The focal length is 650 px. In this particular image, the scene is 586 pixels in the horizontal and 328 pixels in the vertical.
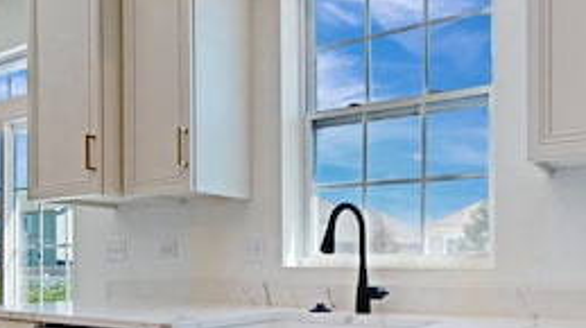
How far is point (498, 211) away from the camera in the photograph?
210 cm

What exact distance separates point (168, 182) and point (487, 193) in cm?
125

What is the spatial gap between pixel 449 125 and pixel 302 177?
681 millimetres

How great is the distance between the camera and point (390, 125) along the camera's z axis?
2.56 meters

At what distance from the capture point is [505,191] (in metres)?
2.09

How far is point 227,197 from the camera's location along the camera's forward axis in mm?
2789

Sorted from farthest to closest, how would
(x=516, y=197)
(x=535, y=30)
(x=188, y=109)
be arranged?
(x=188, y=109), (x=516, y=197), (x=535, y=30)

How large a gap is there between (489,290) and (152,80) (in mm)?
1575

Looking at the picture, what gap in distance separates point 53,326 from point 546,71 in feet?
6.13

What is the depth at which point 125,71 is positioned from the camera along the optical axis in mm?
2891

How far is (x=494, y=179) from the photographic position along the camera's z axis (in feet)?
7.01

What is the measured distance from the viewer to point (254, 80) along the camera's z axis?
2893mm

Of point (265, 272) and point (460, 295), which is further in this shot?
point (265, 272)

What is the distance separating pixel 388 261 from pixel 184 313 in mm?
769

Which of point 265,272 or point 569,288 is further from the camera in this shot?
point 265,272

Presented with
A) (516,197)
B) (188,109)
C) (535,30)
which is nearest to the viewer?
(535,30)

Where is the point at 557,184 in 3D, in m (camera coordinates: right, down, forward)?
(0.83, 0.06, 1.97)

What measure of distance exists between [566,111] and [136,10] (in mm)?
1864

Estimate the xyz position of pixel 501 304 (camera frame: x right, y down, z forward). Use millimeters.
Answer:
(687, 460, 2040)

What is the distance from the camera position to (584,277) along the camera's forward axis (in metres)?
1.88

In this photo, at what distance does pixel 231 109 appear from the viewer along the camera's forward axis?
2.80 m

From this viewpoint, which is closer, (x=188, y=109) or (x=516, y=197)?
(x=516, y=197)

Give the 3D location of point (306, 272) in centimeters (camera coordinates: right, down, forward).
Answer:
(6, 44, 258)
